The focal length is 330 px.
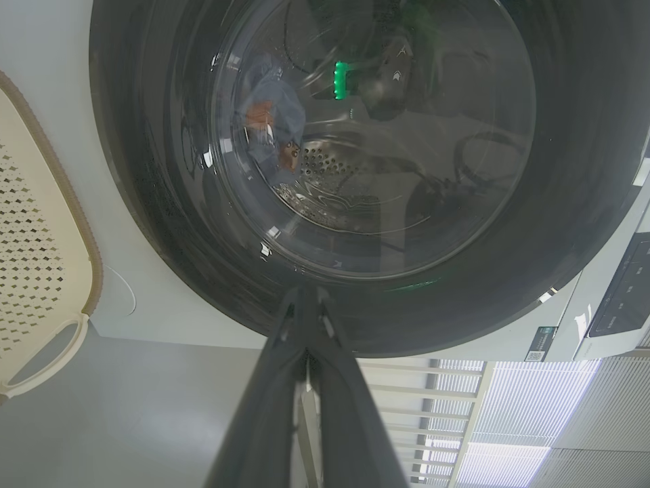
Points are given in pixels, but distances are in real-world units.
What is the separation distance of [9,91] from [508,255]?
0.485 metres

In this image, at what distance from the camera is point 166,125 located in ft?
0.894

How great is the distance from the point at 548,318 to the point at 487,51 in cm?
30.5

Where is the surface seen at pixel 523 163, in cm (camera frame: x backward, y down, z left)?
(-28.9, -7.0, -17.3)

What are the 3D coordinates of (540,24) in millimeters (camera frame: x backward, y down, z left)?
(-233, -159, -157)

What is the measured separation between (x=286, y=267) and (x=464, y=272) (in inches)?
7.19

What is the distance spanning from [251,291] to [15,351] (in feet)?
0.753

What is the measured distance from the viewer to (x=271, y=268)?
358mm

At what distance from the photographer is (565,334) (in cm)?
40.8

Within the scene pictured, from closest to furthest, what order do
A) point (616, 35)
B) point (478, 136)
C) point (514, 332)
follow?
point (616, 35) → point (478, 136) → point (514, 332)

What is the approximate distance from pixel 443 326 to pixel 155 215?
1.031 feet

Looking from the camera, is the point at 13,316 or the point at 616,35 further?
the point at 13,316

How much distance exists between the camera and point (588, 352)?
16.84 inches

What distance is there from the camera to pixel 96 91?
260 millimetres

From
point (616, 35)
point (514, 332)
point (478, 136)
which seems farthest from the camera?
point (514, 332)

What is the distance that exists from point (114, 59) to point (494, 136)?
319 mm

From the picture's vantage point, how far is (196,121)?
284 mm

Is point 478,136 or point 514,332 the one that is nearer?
point 478,136

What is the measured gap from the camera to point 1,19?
0.264 meters

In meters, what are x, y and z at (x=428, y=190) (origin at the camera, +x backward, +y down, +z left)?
(-0.337, -0.053, -0.105)

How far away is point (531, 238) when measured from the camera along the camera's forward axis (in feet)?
0.999

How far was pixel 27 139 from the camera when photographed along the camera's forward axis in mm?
301
